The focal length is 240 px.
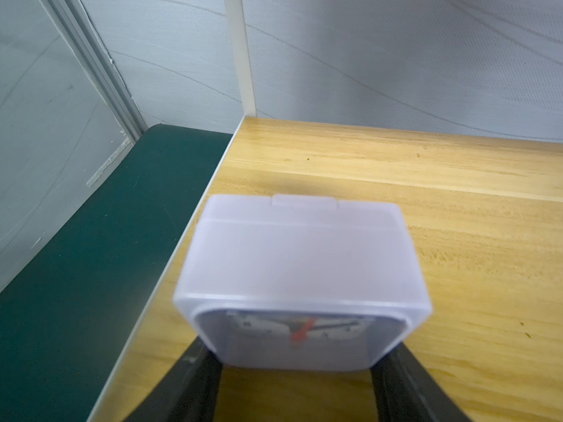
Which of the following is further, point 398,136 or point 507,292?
point 398,136

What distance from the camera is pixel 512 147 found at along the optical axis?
155 millimetres

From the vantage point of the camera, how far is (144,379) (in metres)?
0.095

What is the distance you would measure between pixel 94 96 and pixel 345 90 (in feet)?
1.378

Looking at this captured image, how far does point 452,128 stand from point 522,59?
10.3 centimetres

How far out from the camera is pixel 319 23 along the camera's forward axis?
29.3cm

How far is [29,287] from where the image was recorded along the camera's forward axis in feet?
1.021

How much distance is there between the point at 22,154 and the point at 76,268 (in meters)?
0.165

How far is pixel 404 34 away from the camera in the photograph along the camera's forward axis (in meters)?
0.280

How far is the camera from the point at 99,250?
13.42 inches

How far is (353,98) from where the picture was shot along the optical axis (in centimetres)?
35.3

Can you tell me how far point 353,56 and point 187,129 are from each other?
0.352 meters

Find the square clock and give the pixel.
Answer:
(300, 270)

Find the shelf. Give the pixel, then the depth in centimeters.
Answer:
[475,226], 12.4 centimeters

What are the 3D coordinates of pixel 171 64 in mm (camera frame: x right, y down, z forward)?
(-177, -221, 384)

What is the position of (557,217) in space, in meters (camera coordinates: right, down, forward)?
(0.153, 0.003, 0.124)

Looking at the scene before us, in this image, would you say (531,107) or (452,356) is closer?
(452,356)

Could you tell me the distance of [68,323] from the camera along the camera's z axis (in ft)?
0.933

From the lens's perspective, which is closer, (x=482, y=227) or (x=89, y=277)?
(x=482, y=227)
